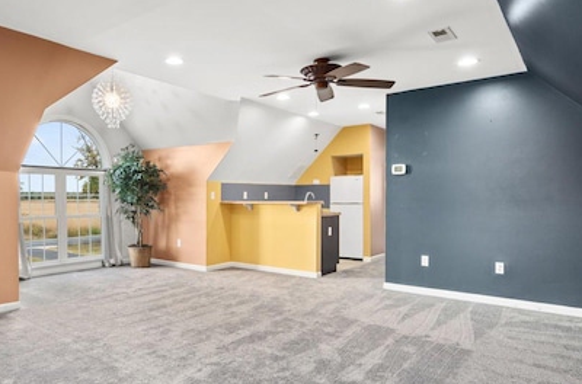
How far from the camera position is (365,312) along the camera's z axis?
4540 millimetres

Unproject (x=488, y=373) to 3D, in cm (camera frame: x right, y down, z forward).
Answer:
(135, 127, 309)

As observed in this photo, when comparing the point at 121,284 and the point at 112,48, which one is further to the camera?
the point at 121,284

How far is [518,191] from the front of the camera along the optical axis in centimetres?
494

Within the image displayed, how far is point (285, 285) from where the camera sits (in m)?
5.71

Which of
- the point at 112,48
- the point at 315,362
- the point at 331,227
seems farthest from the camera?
the point at 331,227

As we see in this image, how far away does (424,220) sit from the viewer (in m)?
5.48

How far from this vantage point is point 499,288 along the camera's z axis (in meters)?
5.02

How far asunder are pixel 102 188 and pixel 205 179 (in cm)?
206

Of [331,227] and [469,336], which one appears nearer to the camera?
[469,336]

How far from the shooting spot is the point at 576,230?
4.68m

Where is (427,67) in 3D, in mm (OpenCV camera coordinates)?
(1401, -1318, 4641)

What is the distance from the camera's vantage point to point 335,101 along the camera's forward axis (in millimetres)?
6146

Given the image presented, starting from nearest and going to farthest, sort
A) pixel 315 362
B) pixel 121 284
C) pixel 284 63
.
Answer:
1. pixel 315 362
2. pixel 284 63
3. pixel 121 284

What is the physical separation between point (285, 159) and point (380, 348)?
5011 millimetres

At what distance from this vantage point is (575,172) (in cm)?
470

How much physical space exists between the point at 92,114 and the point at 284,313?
4.91 meters

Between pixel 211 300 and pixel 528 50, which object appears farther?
pixel 211 300

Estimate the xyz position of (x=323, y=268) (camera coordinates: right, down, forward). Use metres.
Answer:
(0.46, 1.19, 6.46)

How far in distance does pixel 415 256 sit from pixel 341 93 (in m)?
2.35

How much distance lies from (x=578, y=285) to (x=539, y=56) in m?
2.40

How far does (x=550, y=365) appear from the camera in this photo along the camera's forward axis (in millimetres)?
3288

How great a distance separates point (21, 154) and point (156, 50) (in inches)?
76.2
